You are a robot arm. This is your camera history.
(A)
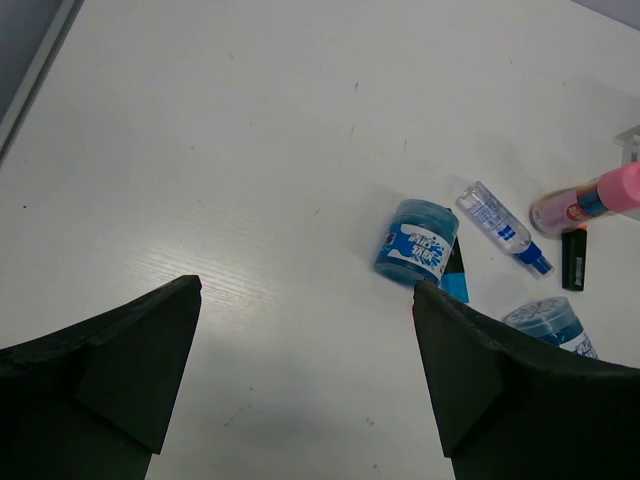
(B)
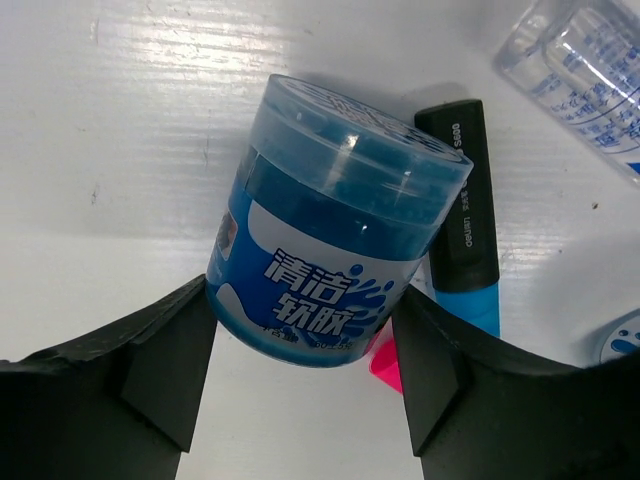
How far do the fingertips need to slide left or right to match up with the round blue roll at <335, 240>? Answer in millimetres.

right by 10

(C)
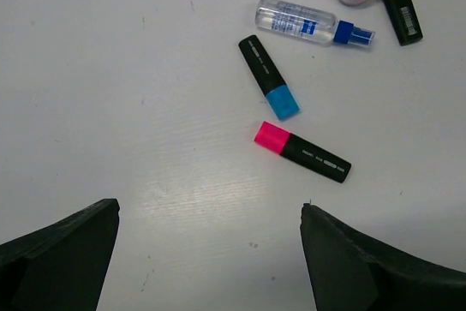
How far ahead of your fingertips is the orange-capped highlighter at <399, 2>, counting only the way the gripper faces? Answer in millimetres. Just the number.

295

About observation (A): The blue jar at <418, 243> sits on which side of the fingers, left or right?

right

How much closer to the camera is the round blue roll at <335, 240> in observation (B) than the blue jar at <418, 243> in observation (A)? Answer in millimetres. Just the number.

257

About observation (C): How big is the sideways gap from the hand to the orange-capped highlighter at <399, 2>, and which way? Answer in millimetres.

right by 199

